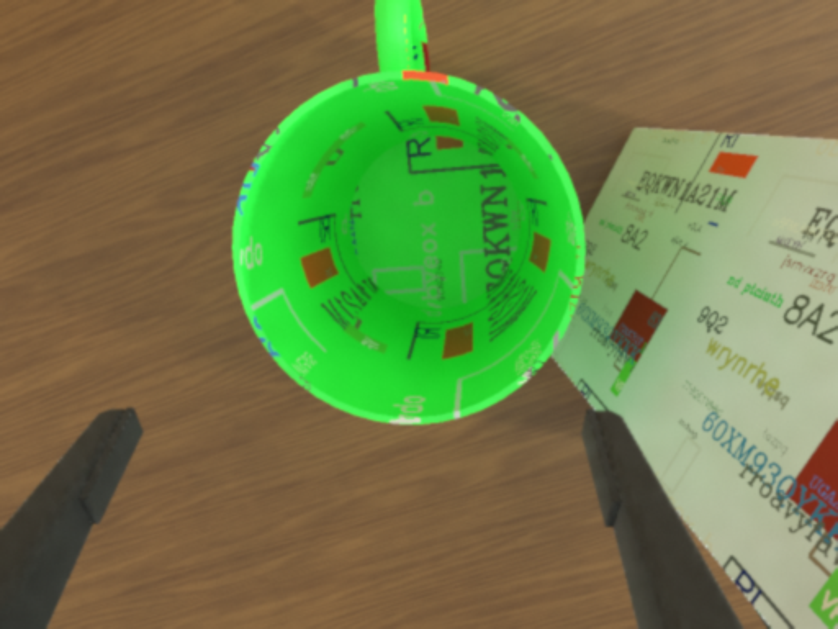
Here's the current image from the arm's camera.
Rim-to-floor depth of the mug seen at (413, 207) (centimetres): 11.1
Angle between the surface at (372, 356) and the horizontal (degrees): 87
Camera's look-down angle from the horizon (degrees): 76
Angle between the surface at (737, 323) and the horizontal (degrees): 78
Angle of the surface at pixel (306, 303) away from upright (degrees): 2
